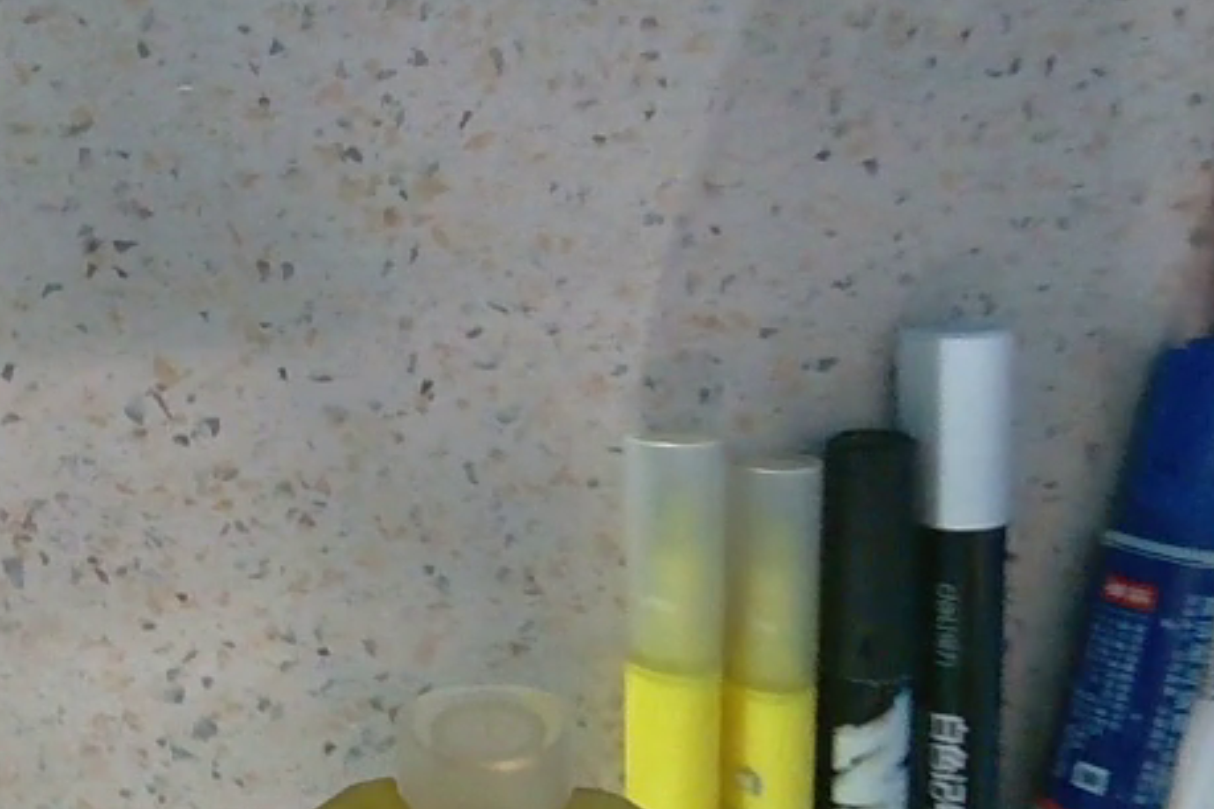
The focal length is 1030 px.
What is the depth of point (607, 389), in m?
0.16
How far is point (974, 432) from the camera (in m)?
0.16
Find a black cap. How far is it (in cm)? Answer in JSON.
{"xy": [868, 625], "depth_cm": 16.0}
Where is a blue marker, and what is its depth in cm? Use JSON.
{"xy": [1154, 588], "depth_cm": 16.9}
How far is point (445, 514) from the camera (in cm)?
15.4
